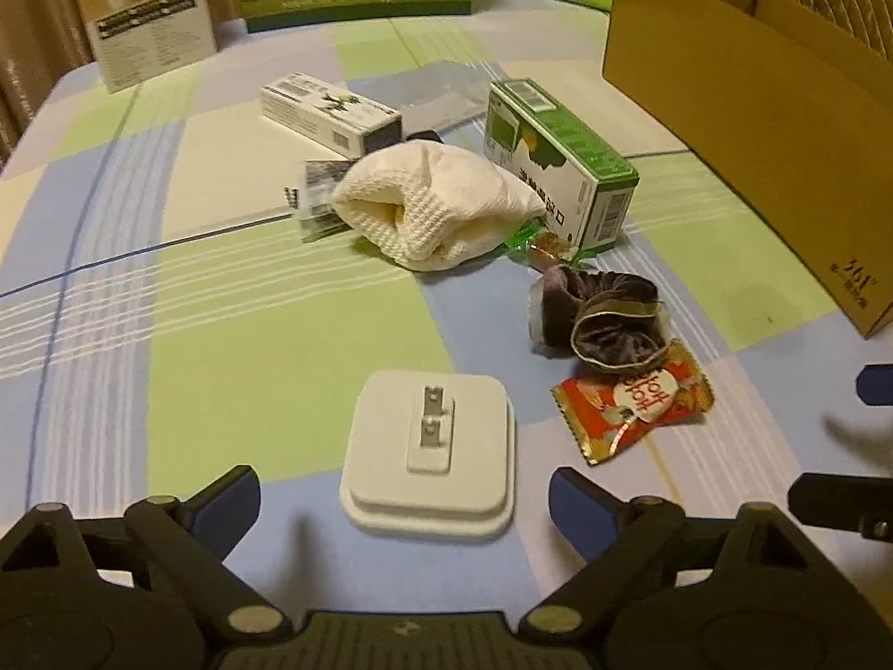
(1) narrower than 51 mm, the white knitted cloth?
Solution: No
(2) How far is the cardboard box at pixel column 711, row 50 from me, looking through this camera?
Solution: Looks like 275 mm.
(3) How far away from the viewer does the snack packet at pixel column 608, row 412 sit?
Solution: That's 203 mm.
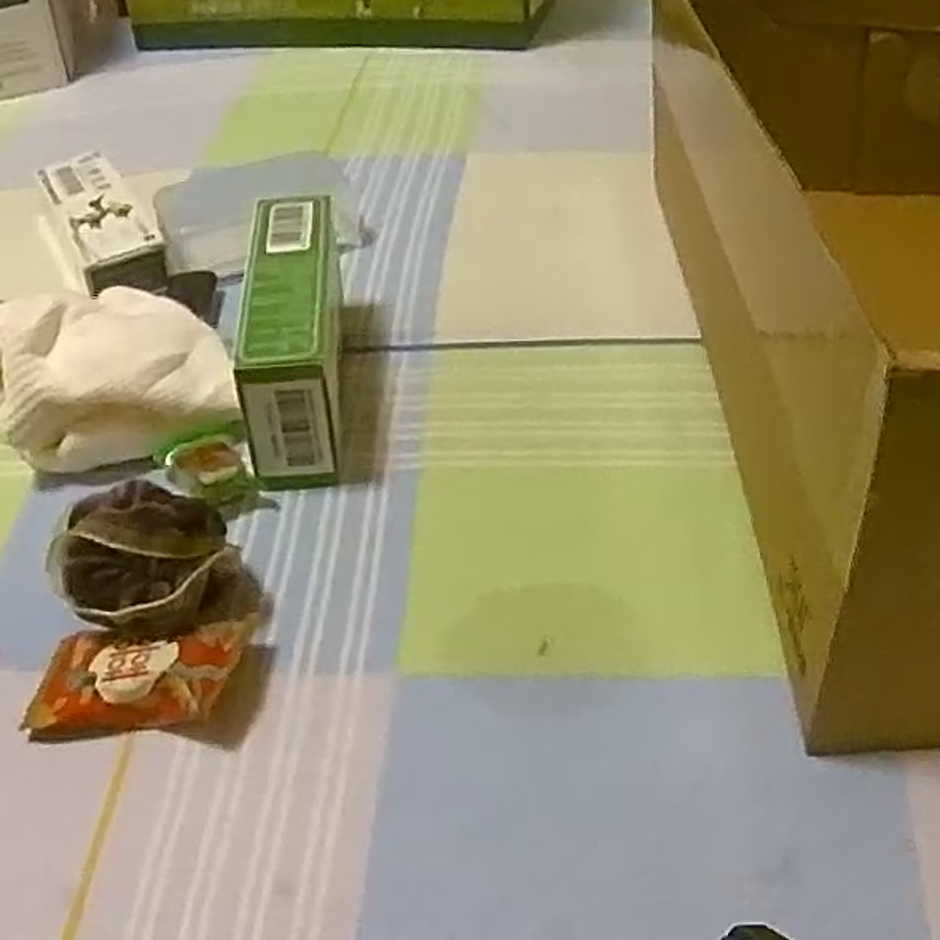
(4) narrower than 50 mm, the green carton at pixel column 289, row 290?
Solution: Yes
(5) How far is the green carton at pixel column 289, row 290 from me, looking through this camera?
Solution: Looks like 405 mm.
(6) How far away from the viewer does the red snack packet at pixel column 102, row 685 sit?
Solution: That's 343 mm.
